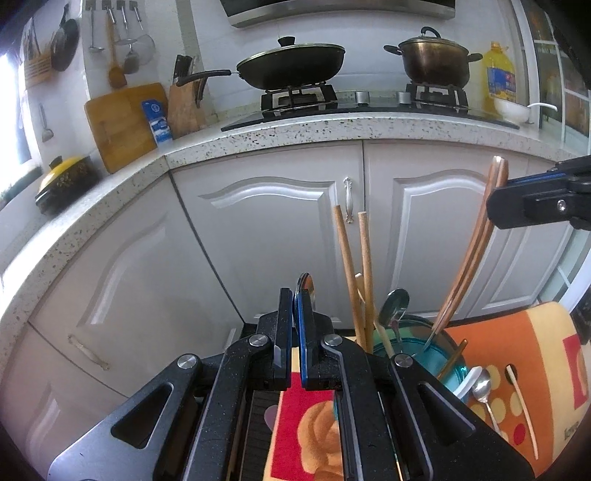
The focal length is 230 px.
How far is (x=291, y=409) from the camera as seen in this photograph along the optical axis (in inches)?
9.49

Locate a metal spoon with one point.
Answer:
(307, 287)

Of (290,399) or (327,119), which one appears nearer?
(290,399)

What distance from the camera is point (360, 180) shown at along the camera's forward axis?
1.431 feet

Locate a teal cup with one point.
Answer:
[432,352]

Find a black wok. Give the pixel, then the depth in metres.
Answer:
(292, 69), 0.461 metres

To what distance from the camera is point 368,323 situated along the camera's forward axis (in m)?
0.16

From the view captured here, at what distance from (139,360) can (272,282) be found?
443 mm

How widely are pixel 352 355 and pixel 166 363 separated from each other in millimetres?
563

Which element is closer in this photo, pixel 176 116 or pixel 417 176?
pixel 417 176

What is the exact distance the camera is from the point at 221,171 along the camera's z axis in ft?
1.55

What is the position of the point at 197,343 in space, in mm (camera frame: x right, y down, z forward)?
(-280, 298, 582)

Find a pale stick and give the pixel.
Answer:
(524, 409)

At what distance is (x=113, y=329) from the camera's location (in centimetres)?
31.1

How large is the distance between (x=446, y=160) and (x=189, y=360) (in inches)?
19.88

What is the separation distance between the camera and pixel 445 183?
1.309 feet

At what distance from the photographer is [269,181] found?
1.552 feet

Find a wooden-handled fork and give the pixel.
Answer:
(469, 259)

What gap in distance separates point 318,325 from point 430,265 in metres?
0.58

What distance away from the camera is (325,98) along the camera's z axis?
58.9 cm

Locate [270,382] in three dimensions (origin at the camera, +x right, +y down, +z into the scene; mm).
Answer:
(-8, 49, 68)

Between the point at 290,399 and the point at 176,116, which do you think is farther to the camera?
the point at 176,116

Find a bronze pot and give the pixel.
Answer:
[432,61]
